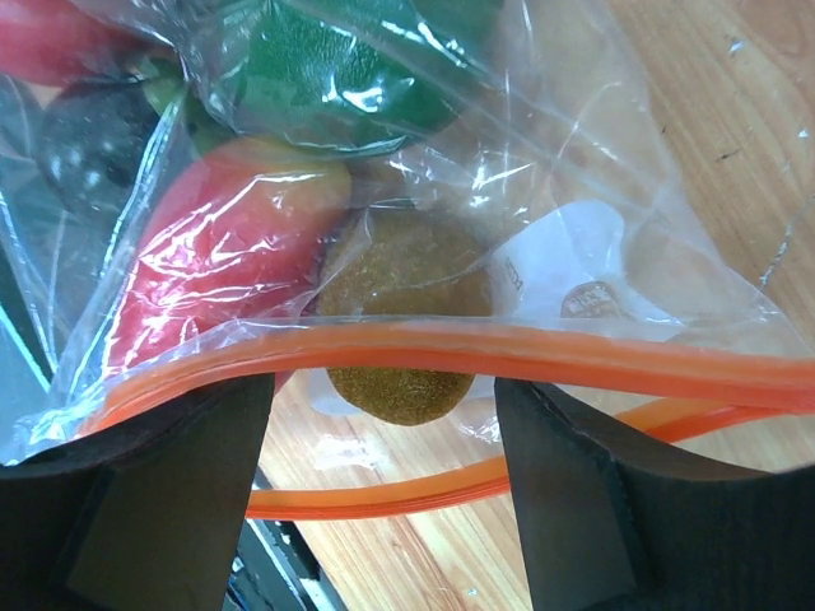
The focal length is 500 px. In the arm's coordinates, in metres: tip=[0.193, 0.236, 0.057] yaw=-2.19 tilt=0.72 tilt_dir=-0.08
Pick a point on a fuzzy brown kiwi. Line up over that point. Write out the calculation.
Fuzzy brown kiwi: at (405, 261)
Spot straight below the gripper: (383, 366)
Error right in the picture ≈ 0.001 m
Error up in the picture ≈ 0.029 m
Picture right, in the arm's axes = (cos(yaw), sin(yaw)) = (cos(-2.19), sin(-2.19)) = (-0.580, -0.814)
Picture up, in the arm's axes = (-sin(yaw), cos(yaw)) = (0.814, -0.580)
Move = error right × picture right + error up × picture up = 0.001 × (-0.580, -0.814) + 0.029 × (0.814, -0.580) = (0.023, -0.018) m
Goal = tip + move = (0.193, 0.236) + (0.023, -0.018) = (0.216, 0.218) m
Length of the move = √(0.023² + (-0.018)²) = 0.029 m
Lined up before the move (within 0.02 m)? 0.029 ≥ 0.02, so no
